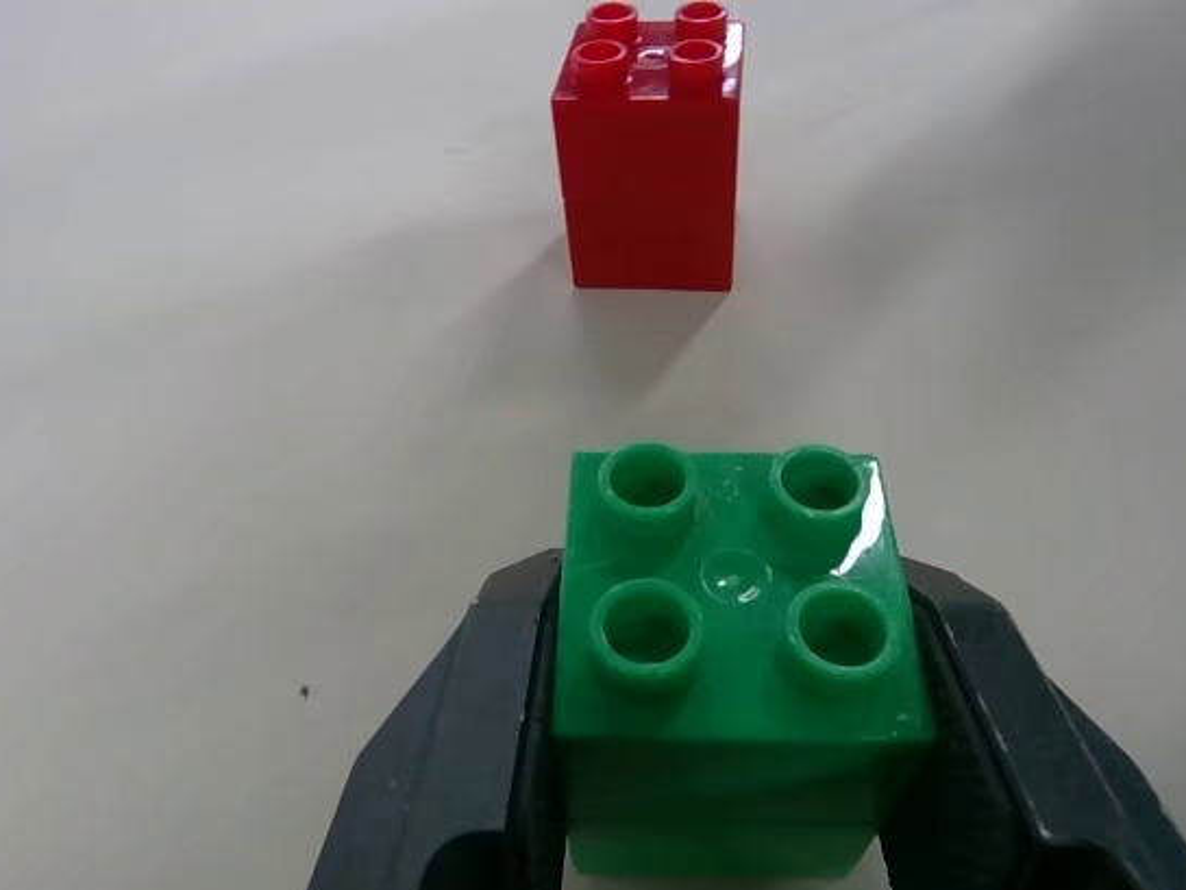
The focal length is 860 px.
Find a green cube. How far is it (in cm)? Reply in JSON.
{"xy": [743, 701], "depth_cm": 7.0}
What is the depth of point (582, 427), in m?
0.154
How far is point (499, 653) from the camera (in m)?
0.071
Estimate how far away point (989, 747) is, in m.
0.064
